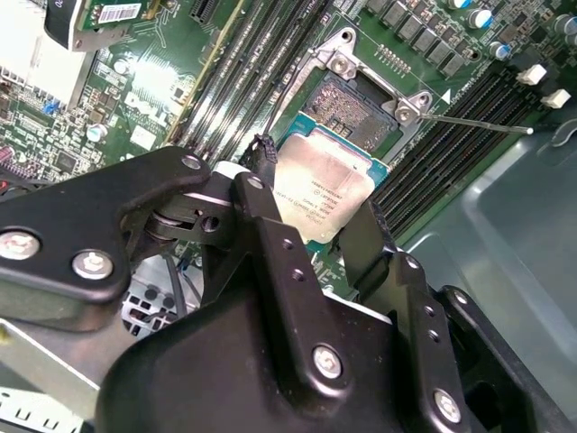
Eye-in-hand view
| pixel (489, 281) depth value | 18.3 cm |
| the cpu at (335, 186) depth (from camera) | 15.1 cm |
| distance from camera to pixel (131, 302) | 29.2 cm |
| closer to camera (pixel (43, 155) vs pixel (444, 343)) | Pixel (444, 343) |
